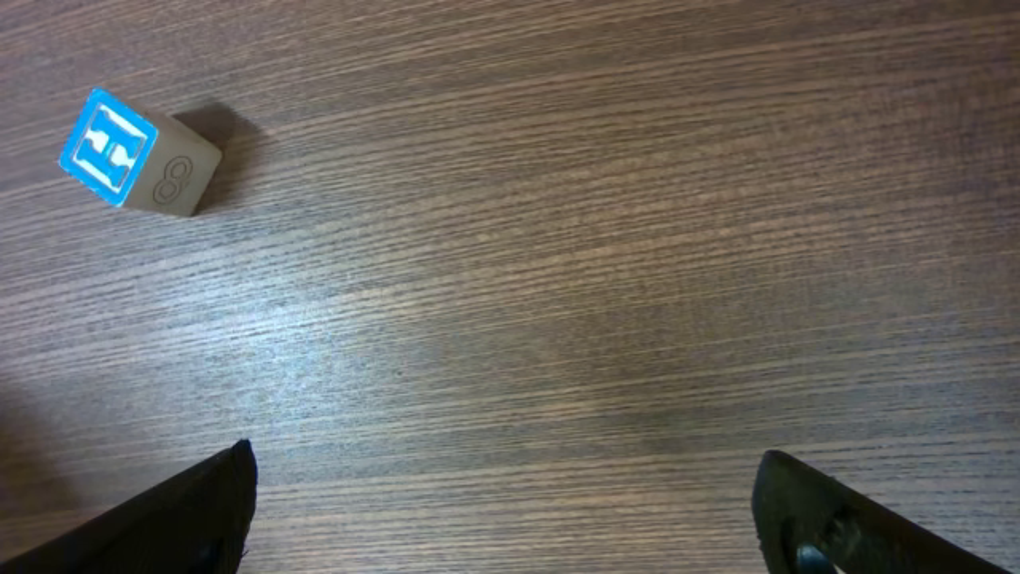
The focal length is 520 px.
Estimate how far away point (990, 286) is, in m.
0.154
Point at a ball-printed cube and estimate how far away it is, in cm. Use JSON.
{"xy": [136, 153], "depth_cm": 17.3}
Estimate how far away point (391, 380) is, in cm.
18.7
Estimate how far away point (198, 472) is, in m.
0.080
